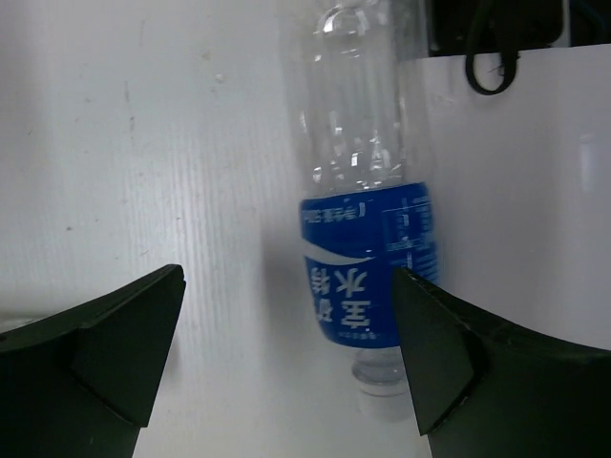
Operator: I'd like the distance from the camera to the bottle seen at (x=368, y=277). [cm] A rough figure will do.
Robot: 16
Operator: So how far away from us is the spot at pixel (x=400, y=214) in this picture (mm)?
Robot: 155
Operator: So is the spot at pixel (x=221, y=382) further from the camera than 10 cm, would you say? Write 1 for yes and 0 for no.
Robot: 1
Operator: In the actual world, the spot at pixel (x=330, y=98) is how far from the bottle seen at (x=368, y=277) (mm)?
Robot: 111
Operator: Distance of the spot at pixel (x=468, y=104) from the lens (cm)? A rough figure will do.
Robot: 21
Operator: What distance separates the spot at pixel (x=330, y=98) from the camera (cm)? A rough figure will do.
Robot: 21
